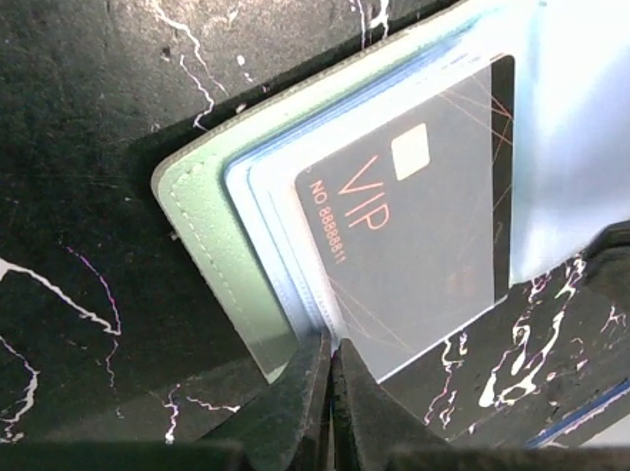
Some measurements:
If you stretched a string from the spot at pixel (137, 216) straight to the spot at pixel (67, 233), how long would it be? Use a full sentence.
=> Between the spot at pixel (137, 216) and the spot at pixel (67, 233), the distance is 1.3 centimetres.
Length of the straight line joining the spot at pixel (327, 370) and the spot at pixel (557, 436)? Use a full sentence.
=> The real-world distance between the spot at pixel (327, 370) and the spot at pixel (557, 436) is approximately 27.9 centimetres.
Find the real distance, not the image one, between the spot at pixel (330, 316) and the spot at pixel (156, 426). Use a full sentence.
=> The real-world distance between the spot at pixel (330, 316) and the spot at pixel (156, 426) is approximately 5.6 centimetres.
What's the depth of the spot at pixel (137, 216) in this frame? Use a full sentence.
=> In camera coordinates, the spot at pixel (137, 216) has a depth of 10.9 centimetres.
depth from camera for the spot at pixel (156, 426)
Use a full sentence.
=> The camera is separated from the spot at pixel (156, 426) by 14.7 centimetres.
Is the spot at pixel (330, 316) further away from the camera than the spot at pixel (67, 233)? True or false?
=> True
Give me the depth of the spot at pixel (327, 370). Use a full sentence.
=> The distance from the camera to the spot at pixel (327, 370) is 11.8 centimetres.
Are the camera and the spot at pixel (557, 436) separated by more than 50 centimetres? True or false?
=> False
